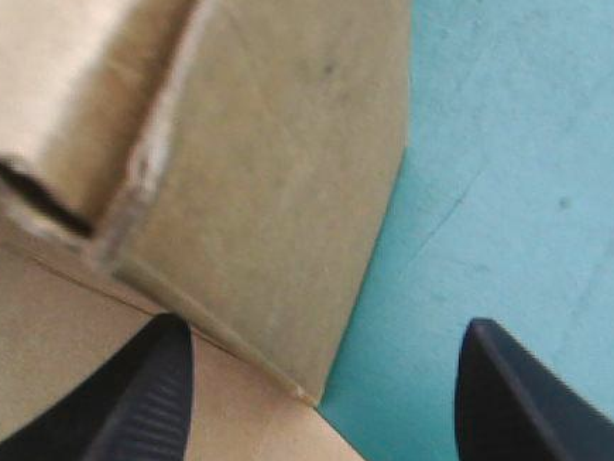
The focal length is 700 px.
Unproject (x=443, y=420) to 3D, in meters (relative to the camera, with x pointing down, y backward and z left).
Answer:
(0.065, -0.245, -0.047)

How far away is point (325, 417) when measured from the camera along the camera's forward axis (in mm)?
250

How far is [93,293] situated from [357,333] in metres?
0.10

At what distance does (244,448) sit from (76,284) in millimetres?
88

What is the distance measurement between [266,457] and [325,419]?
2.4cm

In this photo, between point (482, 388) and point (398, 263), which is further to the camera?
point (398, 263)

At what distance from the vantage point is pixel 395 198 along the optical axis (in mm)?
264

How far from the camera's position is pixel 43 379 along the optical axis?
10.34 inches

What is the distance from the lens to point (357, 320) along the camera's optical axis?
0.26 meters

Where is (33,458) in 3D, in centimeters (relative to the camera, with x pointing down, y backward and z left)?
(2.4, -7.7, 2.9)

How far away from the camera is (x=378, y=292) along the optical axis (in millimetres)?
257

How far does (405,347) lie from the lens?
0.25 meters

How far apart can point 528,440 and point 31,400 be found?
0.22m

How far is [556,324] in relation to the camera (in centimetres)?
24.7

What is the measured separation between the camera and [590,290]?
0.815 feet

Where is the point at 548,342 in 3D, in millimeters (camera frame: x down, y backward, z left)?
(39, -246, -84)

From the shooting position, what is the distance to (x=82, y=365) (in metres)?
0.26

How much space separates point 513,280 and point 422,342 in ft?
0.13

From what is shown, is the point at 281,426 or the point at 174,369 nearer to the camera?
the point at 174,369

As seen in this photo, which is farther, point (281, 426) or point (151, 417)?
point (281, 426)

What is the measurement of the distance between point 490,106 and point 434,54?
3.1cm
